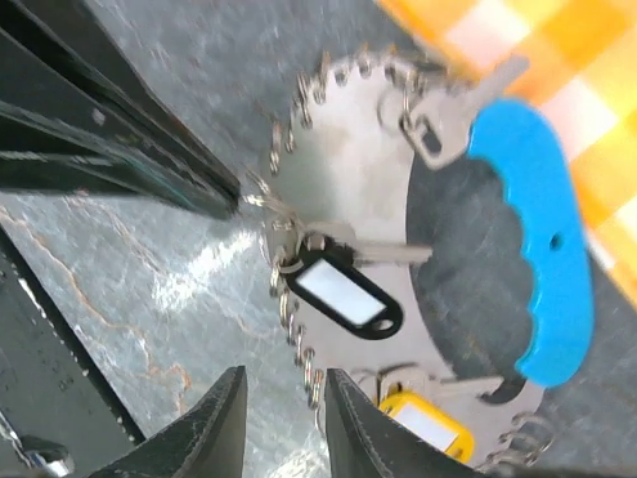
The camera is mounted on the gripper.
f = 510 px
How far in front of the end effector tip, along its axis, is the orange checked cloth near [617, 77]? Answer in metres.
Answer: 0.111m
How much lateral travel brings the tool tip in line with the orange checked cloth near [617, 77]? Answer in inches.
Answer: right 5.0in
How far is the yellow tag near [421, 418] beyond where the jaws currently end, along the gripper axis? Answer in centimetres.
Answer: 1.3cm
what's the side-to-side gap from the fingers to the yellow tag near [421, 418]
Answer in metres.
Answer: right 0.052m
